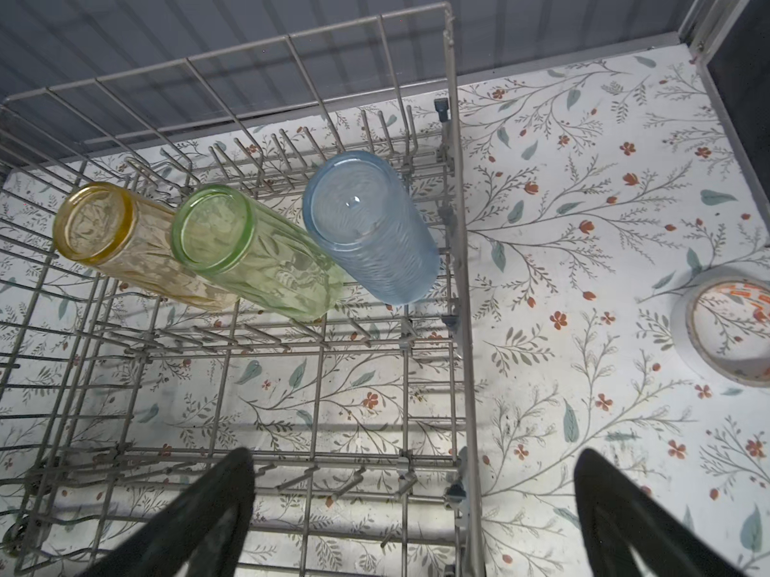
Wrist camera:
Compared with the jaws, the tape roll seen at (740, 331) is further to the right in the image.
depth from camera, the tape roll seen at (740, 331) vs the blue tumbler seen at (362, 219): farther
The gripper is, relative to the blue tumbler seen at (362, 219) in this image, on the right.
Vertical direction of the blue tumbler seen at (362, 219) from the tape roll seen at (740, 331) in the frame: up
